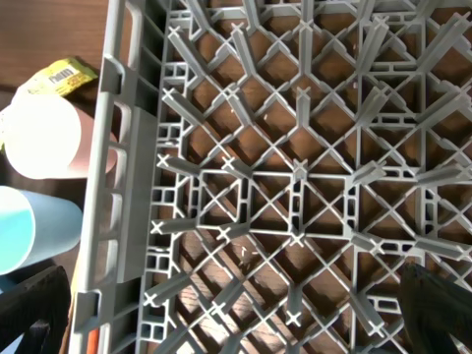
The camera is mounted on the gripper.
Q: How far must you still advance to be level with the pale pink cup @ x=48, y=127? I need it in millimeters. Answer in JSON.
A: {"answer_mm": 201}
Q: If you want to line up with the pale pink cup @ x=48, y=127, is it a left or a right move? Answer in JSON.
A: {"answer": "left"}
